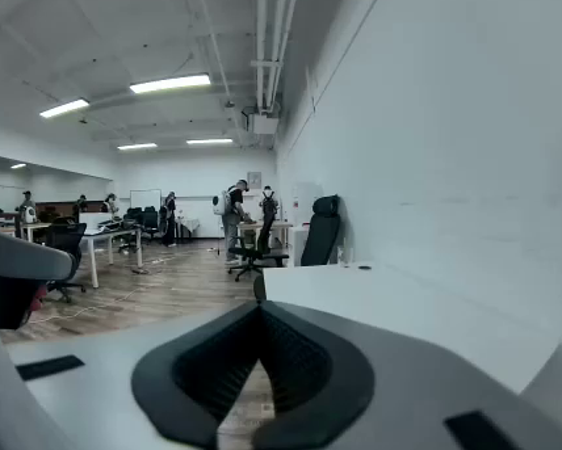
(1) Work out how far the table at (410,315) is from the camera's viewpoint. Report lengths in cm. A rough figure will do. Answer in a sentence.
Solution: The camera's distance to the table at (410,315) comes out to 48cm.
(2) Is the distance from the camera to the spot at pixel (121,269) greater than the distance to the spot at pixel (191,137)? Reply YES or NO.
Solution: NO
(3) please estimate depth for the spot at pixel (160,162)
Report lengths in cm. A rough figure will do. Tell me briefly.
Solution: The depth of the spot at pixel (160,162) is 473cm.
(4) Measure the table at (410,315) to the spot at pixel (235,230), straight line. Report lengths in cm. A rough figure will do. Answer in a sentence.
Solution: Going straight from the table at (410,315) to the spot at pixel (235,230) covers 343cm.
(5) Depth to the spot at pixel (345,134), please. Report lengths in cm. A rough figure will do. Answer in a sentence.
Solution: The distance from the camera to the spot at pixel (345,134) is 134cm.
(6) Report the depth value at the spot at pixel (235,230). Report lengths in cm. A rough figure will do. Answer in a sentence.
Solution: From the viewpoint of this photo, the spot at pixel (235,230) is 369cm away.
